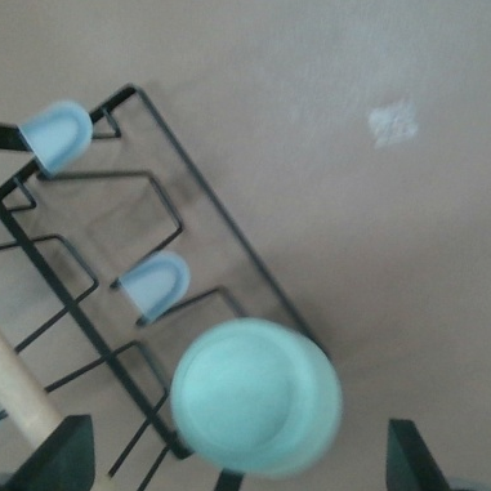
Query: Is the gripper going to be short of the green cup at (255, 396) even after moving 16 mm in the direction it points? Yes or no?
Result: yes
